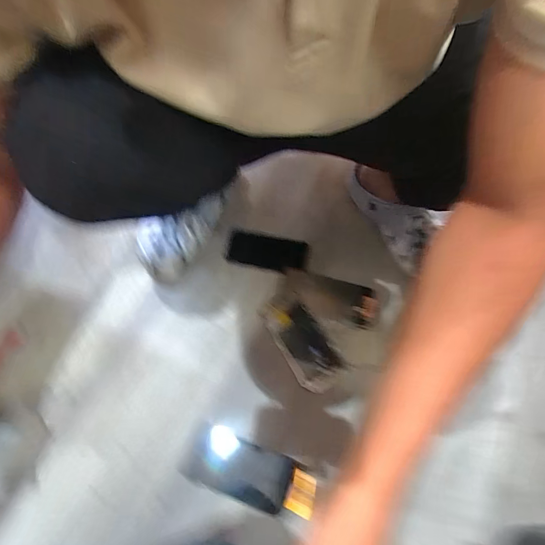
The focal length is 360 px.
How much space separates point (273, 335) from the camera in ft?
1.941

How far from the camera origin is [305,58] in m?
0.237

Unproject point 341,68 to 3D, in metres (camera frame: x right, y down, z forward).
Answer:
(0.047, -0.138, 0.243)

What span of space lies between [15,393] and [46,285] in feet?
0.581

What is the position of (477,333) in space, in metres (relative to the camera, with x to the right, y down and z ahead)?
(0.146, 0.043, 0.256)

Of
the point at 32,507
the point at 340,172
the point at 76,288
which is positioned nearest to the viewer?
the point at 32,507

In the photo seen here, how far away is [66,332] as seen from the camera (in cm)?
59.0

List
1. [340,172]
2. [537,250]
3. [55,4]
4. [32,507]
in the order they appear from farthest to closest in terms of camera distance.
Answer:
[340,172], [32,507], [537,250], [55,4]

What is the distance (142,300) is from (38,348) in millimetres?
175

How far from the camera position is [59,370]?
1.823 ft

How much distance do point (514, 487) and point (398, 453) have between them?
0.374 meters

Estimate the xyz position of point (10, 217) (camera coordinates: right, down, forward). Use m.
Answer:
(-0.291, -0.061, 0.400)

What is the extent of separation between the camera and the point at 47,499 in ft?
1.593

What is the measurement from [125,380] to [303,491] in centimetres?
31.1

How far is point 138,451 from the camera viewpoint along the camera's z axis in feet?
1.702

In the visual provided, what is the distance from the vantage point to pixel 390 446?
0.264 metres

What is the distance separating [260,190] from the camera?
705 millimetres

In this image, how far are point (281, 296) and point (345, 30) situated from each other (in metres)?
0.440

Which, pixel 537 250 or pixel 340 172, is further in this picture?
pixel 340 172

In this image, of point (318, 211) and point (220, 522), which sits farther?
point (318, 211)

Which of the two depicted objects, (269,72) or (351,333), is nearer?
(269,72)

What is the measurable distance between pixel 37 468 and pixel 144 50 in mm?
555

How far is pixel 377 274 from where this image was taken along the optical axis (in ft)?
2.017
